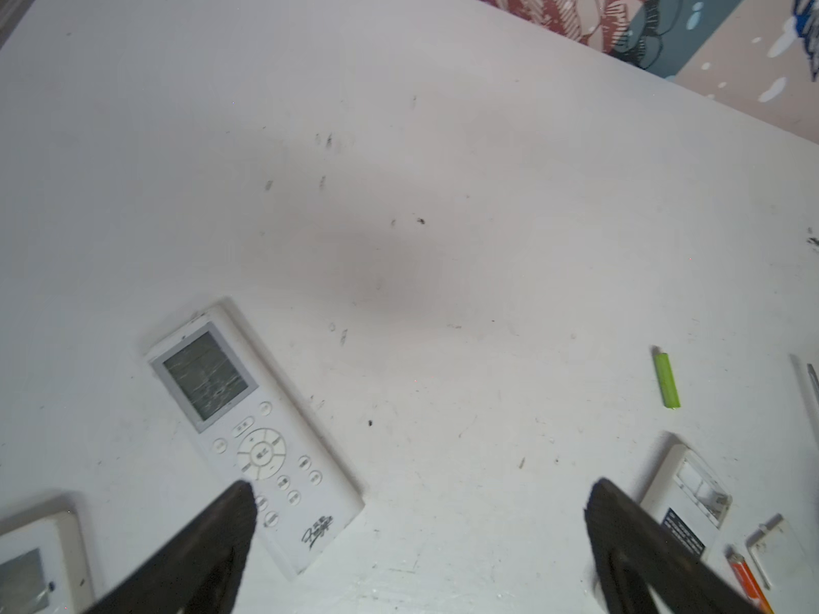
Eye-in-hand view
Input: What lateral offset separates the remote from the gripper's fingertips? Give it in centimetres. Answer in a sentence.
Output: Seen from the wrist camera, the remote is offset from the fingertips by 10.0 cm to the left.
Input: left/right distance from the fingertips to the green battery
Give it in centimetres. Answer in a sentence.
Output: Laterally, the green battery lies away from the gripper tips by 21.3 cm to the right.
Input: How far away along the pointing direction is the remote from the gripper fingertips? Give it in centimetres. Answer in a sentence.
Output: The gripper's remaining advance to be level with the remote is 9.4 cm.
